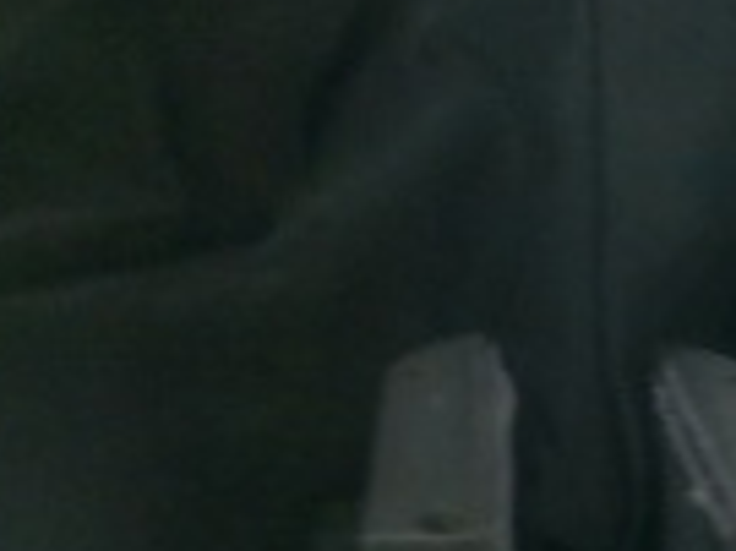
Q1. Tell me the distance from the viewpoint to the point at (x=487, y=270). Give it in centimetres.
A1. 13.2 centimetres

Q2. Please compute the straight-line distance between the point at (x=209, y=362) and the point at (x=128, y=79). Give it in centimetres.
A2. 4.7 centimetres

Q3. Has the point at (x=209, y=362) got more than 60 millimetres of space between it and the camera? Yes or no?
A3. yes

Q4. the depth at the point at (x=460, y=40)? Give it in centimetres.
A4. 14.9 centimetres

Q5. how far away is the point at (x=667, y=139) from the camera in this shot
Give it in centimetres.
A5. 12.9 centimetres

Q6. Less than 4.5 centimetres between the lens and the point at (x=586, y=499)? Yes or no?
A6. no

